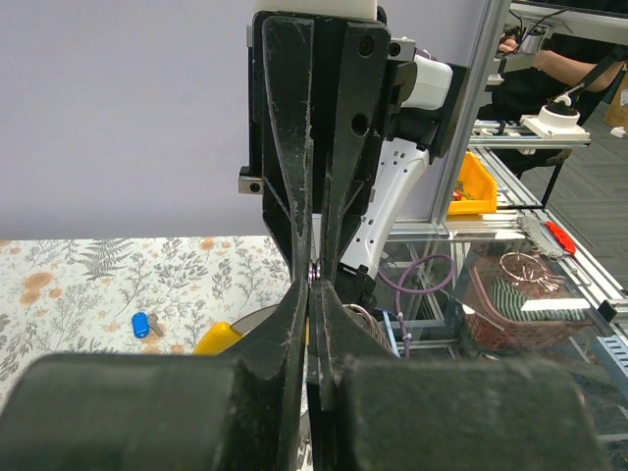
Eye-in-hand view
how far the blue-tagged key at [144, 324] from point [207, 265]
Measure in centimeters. approx 16.4 centimeters
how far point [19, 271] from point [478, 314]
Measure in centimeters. approx 82.9 centimeters
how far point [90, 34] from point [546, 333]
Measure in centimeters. approx 88.0 centimeters
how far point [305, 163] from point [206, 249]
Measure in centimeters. approx 63.4 centimeters
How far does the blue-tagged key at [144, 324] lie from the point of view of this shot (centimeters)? That's 59.7 centimeters.
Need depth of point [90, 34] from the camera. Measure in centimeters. Looks like 59.4 centimeters.
